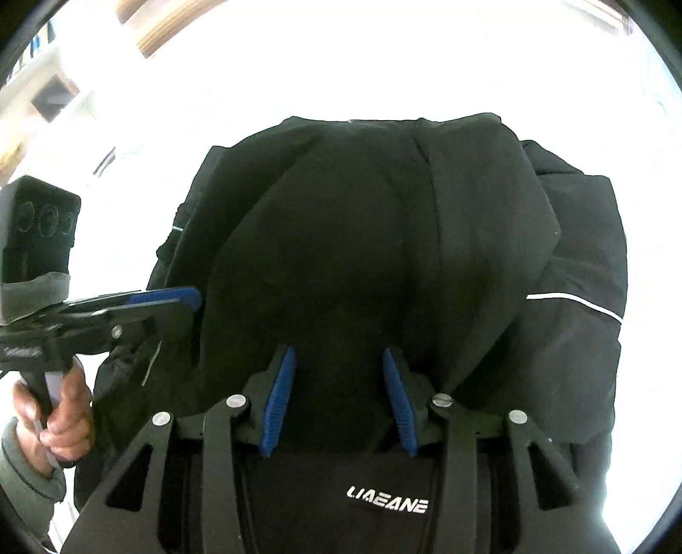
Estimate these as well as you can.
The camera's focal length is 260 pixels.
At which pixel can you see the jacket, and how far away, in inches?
(383, 238), 5.2in
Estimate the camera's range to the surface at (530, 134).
9.1in.
